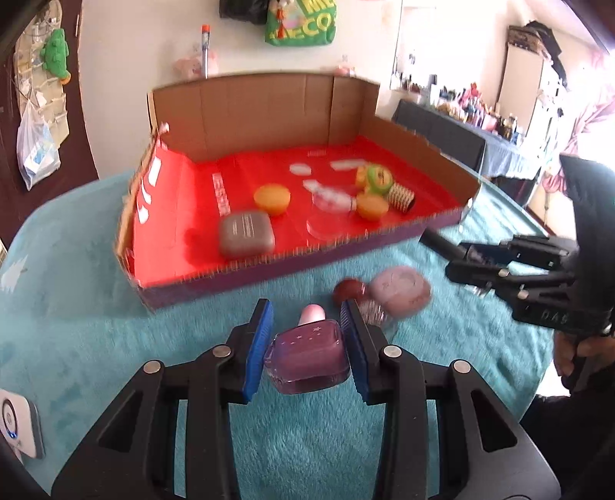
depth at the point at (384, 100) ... 48 in.
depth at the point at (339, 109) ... 14 in.
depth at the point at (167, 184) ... 9 in.
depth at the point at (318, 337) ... 4 in.
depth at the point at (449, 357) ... 6 in.
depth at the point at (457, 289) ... 8 in.
